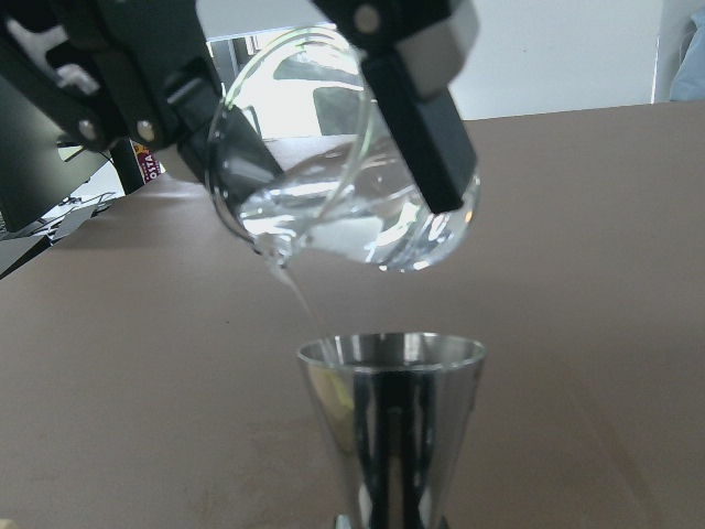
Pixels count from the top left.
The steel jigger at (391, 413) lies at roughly 11.5 cm from the camera.
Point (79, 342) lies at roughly 47.9 cm from the camera.
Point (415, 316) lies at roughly 44.7 cm from the camera.
